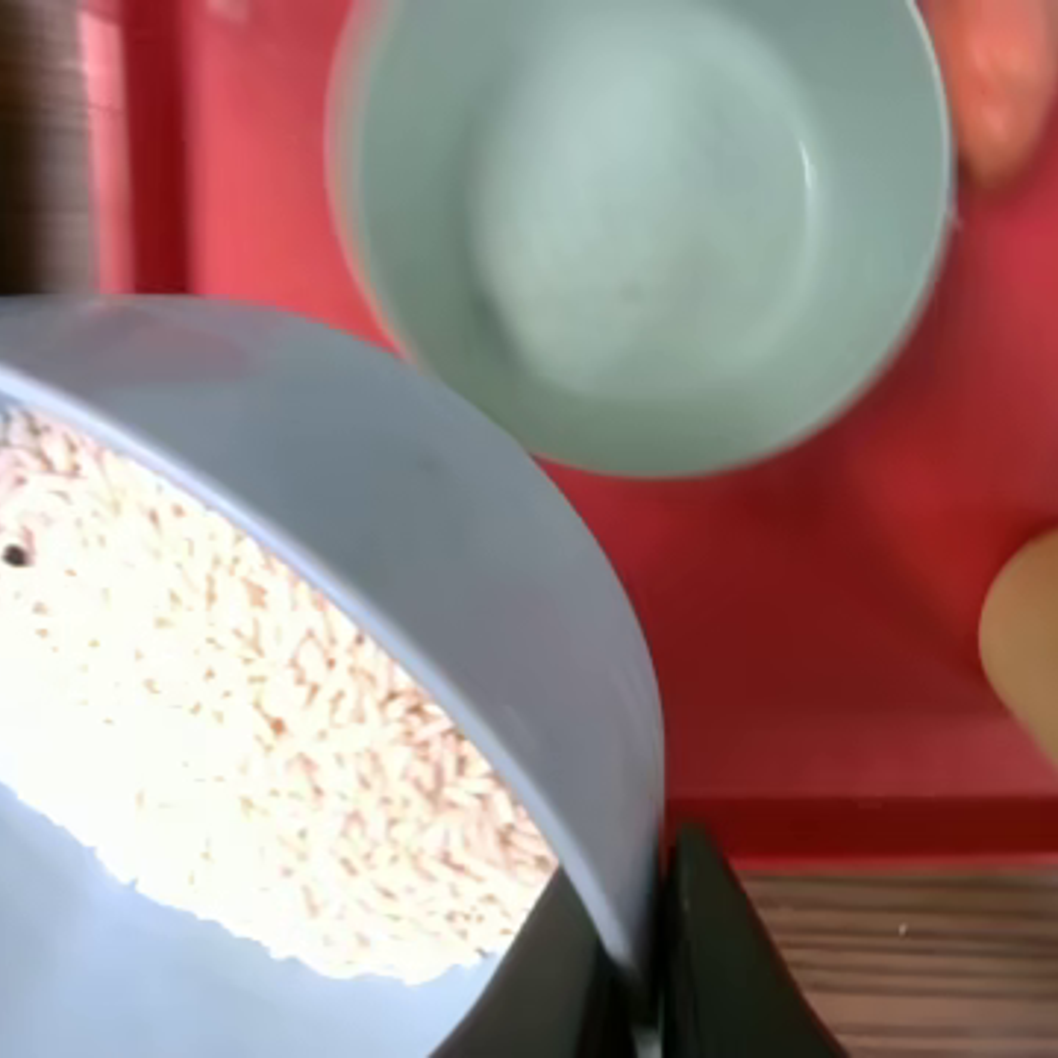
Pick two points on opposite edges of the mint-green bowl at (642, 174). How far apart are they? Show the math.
Real span ≈ 12.1 cm
Edges: (345, 238), (941, 238)
Span in the image = 941 − 345 = 596 px
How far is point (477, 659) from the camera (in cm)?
7.4
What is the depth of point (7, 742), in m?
0.13
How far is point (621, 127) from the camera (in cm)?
22.4
